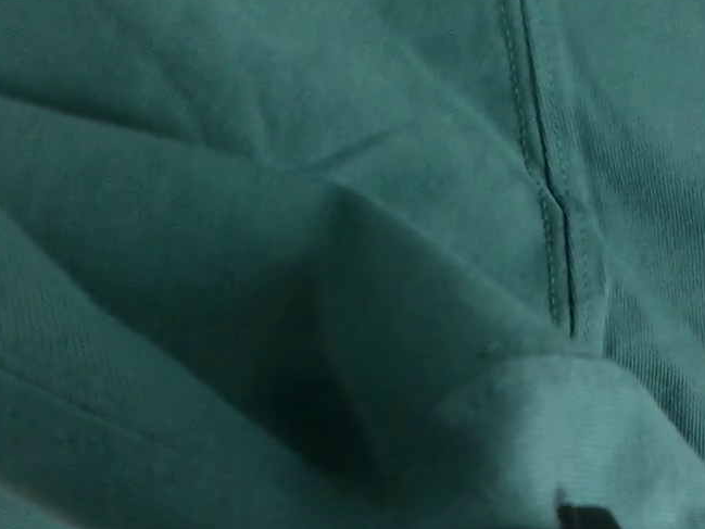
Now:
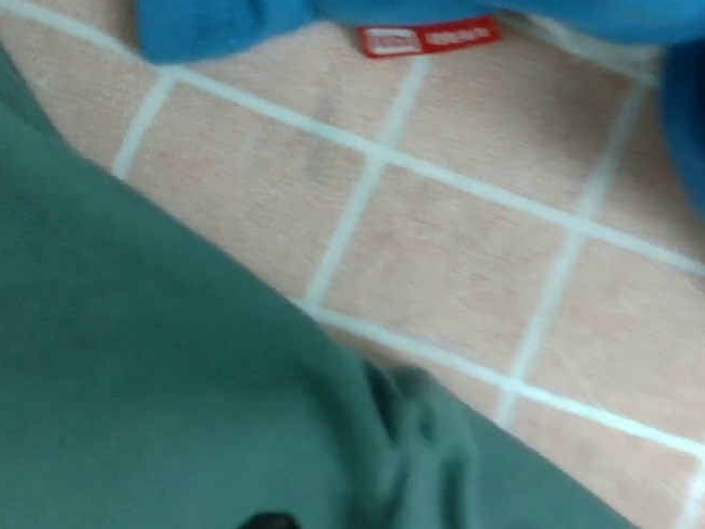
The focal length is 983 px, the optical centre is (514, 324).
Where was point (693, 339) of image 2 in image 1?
out of view
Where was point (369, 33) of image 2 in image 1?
out of view
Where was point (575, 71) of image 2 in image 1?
out of view
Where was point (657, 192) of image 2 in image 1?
out of view
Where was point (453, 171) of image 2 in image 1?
out of view
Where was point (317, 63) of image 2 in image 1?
out of view
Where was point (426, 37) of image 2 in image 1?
out of view
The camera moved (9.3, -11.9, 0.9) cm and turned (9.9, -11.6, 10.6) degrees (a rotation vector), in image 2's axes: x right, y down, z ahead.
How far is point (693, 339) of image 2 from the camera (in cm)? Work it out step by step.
Match in image 1: out of view, so can't triangulate
Depth by eye ~ 20.9 cm
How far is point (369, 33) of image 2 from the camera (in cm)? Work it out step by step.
Match in image 1: out of view, so can't triangulate
Depth by eye ~ 19.9 cm
